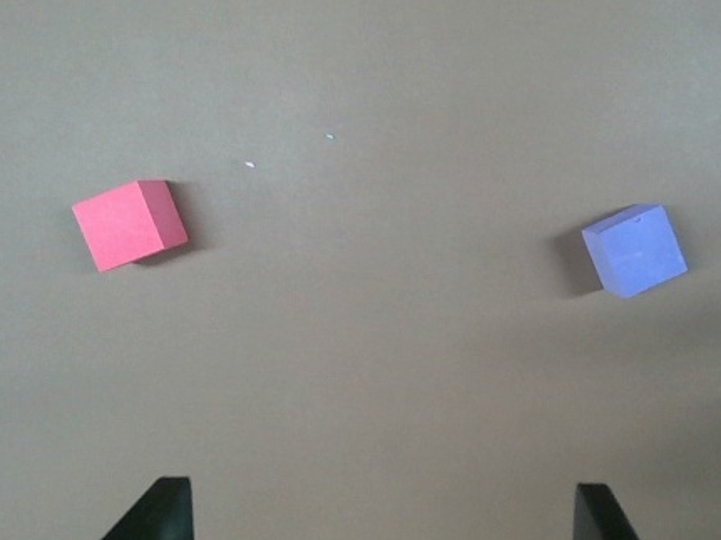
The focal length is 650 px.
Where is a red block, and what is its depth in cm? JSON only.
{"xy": [129, 223], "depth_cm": 53.1}
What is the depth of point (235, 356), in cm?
60.9
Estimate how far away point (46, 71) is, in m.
0.571
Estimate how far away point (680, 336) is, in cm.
60.9
